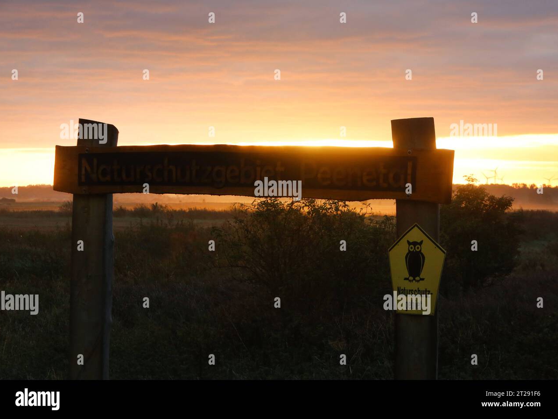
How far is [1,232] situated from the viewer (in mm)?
21772

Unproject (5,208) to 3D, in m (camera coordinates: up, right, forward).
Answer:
(0.16, -39.46, 73.67)

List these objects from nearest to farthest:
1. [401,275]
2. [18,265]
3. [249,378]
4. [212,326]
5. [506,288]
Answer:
[401,275], [249,378], [212,326], [506,288], [18,265]

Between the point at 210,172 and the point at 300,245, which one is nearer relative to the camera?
the point at 210,172

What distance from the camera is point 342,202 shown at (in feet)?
33.0

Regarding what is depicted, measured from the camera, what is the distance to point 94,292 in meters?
5.13

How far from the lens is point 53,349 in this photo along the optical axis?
26.5 feet

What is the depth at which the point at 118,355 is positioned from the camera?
775 cm

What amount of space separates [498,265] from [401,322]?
10285 millimetres

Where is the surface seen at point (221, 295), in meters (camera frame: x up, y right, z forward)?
(-1.69, -1.13, 10.04)

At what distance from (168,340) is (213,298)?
5.94 feet

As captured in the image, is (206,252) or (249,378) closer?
(249,378)

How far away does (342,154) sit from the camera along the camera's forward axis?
4556mm

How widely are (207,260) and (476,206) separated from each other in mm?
7390

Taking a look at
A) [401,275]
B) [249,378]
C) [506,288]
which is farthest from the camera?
[506,288]

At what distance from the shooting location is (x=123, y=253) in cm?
1665

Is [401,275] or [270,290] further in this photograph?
[270,290]

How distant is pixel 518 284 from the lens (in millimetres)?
11105

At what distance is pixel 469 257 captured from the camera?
1328cm

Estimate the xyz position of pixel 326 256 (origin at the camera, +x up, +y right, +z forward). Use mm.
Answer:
(-861, 873, 9377)

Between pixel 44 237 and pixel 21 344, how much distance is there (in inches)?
573

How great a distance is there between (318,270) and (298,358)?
1.97 m

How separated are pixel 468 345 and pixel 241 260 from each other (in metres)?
4.49
